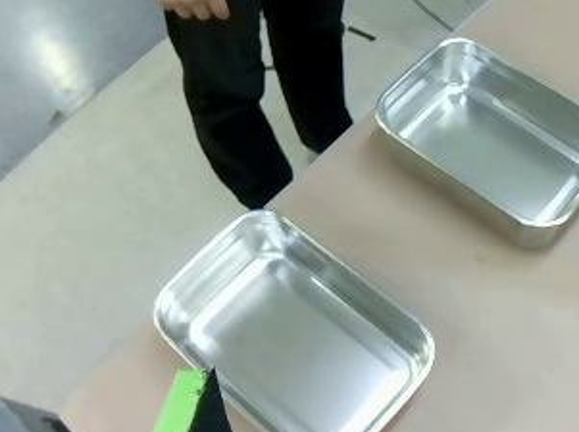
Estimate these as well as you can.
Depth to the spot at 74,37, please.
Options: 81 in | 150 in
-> 81 in
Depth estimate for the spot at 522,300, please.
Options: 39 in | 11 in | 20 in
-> 20 in
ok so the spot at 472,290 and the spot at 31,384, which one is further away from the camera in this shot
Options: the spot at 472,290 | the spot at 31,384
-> the spot at 31,384
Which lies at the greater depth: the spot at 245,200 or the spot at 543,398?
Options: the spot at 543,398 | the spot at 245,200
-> the spot at 245,200
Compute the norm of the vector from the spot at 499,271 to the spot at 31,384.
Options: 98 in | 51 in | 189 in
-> 51 in
